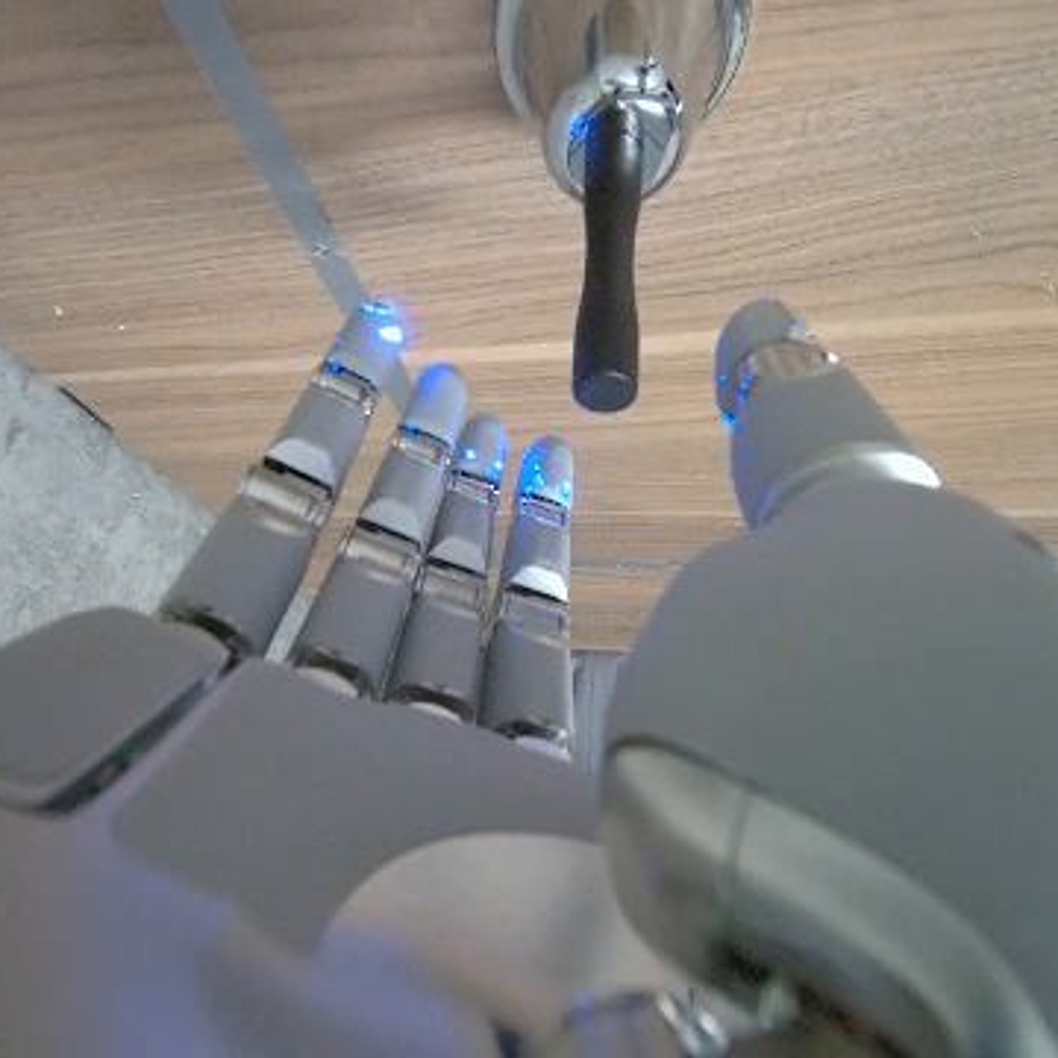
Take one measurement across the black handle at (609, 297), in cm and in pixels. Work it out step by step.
True size ≈ 8.2 cm
Endpoints: (603, 413), (621, 102)
Size in pixels = √((621 - 603)² + (413 - 102)²) = 312 px
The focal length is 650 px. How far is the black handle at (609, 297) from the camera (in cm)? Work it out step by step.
Depth = focal length × true size / size in pixels = 650 × 8.2 / 312 = 17.1 cm
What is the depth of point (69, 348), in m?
0.373
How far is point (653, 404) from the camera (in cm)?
35.8
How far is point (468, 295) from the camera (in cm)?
30.3
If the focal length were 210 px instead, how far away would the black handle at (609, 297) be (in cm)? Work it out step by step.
Depth = focal length × true size / size in pixels = 210 × 8.2 / 312 = 5.5 cm
